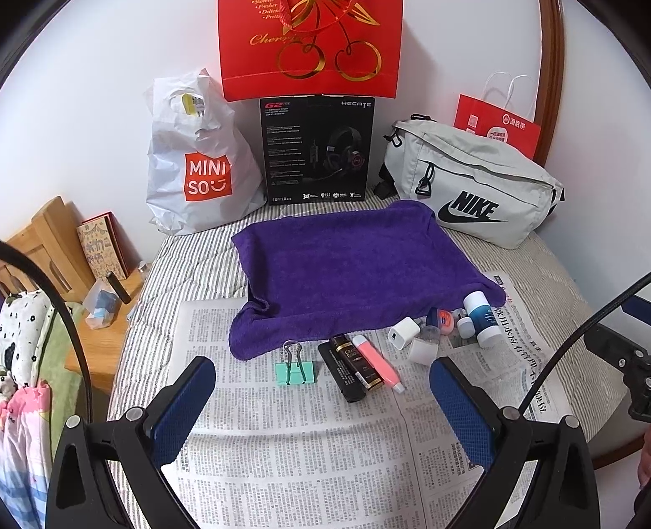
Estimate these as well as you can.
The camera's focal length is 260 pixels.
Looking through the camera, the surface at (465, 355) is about 28.3 centimetres away.
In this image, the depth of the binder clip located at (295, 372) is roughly 25.9 centimetres.
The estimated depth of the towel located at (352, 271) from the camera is 38.6 centimetres.
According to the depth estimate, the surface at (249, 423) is 22.2 centimetres from the camera.
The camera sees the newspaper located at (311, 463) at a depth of 18.9 centimetres.
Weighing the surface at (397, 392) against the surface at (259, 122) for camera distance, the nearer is the surface at (397, 392).
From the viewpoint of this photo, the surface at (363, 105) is 40.5 centimetres away.
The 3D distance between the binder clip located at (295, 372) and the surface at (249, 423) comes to 7.7 centimetres.
